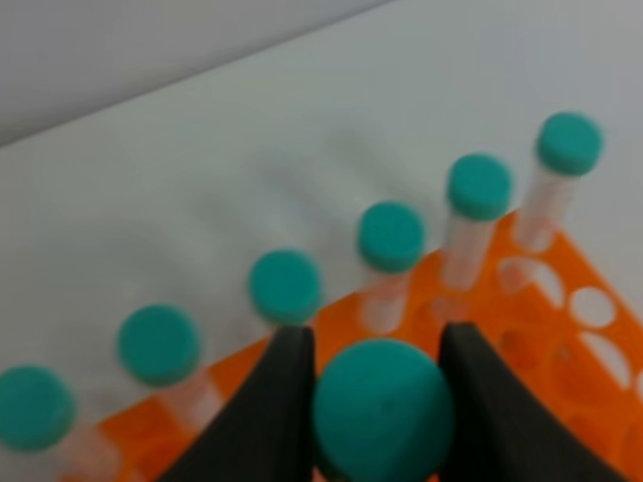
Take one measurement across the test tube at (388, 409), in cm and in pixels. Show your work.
Physical span ≈ 1.9 cm
Edges: (312, 409), (454, 409)
Apparent span = 454 - 312 = 142 px
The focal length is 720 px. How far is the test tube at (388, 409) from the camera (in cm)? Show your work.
Depth = focal length × physical span / apparent span = 720 × 1.9 / 142 = 9.6 cm
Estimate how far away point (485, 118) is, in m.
0.377
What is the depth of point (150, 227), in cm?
34.1
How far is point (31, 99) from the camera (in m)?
0.367
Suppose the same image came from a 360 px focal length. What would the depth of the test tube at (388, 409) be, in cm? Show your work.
Depth = focal length × physical span / apparent span = 360 × 1.9 / 142 = 4.8 cm
